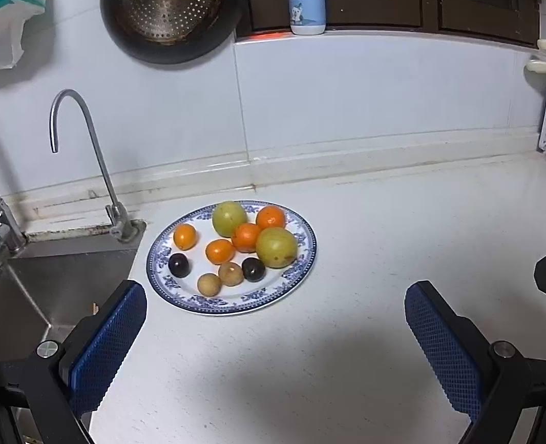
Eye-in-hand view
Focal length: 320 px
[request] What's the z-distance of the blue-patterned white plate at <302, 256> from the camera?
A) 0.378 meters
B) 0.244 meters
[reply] A
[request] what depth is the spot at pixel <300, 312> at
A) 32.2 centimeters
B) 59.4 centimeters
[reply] A
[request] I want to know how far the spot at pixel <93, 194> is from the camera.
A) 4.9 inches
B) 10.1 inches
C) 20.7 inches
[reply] C
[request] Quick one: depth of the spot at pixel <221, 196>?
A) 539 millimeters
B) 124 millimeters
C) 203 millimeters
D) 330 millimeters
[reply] A
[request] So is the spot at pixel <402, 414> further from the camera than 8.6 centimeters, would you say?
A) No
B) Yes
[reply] B
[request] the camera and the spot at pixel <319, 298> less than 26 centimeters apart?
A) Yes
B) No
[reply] B
